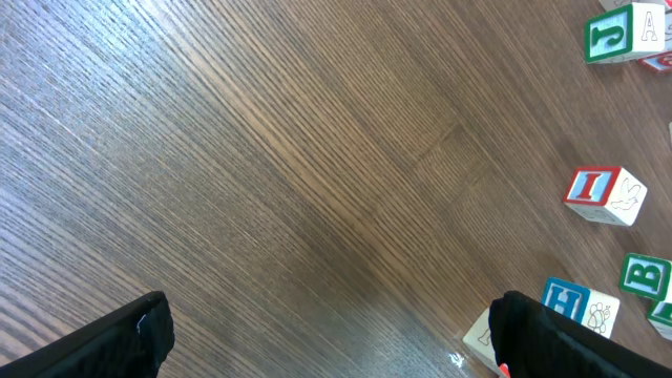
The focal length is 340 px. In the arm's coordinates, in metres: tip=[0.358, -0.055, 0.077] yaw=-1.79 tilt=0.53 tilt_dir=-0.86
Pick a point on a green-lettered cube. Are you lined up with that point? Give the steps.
Green-lettered cube: pixel (645, 274)
Spot straight below the gripper: (279, 247)
Offset right in the image ≈ 0.270 m
Offset up in the image ≈ -0.034 m
Image right, in the arm's axes = (cos(yaw), sin(yaw)) = (cos(-1.79), sin(-1.79)) = (-0.217, -0.976)
Image up, in the arm's axes = (-sin(yaw), cos(yaw)) = (0.976, -0.217)
Move = offset right × image right + offset up × image up = 0.270 × (-0.217, -0.976) + (-0.034) × (0.976, -0.217) = (-0.092, -0.256) m
New position = tip + move = (0.358, -0.055) + (-0.092, -0.256) = (0.266, -0.311) m
Length of the move = √((-0.092)² + (-0.256)²) = 0.272 m
Lined up (within 0.02 m)? 0.272 ≥ 0.02, so no
